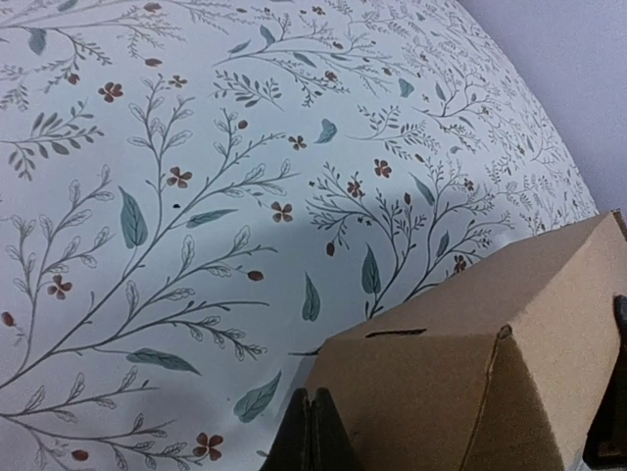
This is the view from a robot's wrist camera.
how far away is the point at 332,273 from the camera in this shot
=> 19.3 cm
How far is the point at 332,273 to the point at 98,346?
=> 13.2 cm
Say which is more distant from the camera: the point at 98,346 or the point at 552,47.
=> The point at 552,47
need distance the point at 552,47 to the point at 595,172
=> 27.5 cm
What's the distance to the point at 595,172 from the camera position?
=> 50.2 cm
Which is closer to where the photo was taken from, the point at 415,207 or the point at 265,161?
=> The point at 265,161
